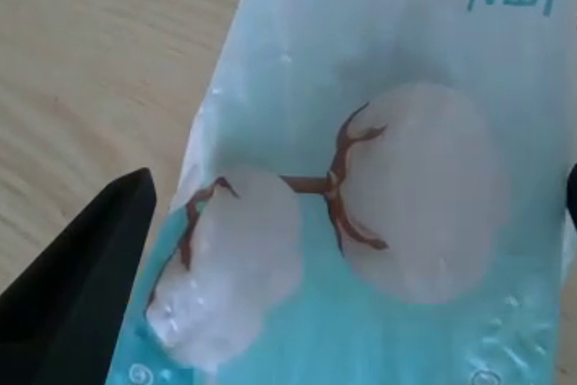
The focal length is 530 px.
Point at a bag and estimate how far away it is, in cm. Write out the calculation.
Position in the image: (338, 333)
Endpoints: (186, 151), (564, 228)
Apparent span = √((564 − 186)² + (228 − 151)²) = 386 px
Real span ≈ 9.4 cm
Distance = focal length × real span / apparent span = 530 × 9.4 / 386 = 12.9 cm
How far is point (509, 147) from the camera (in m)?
0.120
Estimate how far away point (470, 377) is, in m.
0.119
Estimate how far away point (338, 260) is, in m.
0.121
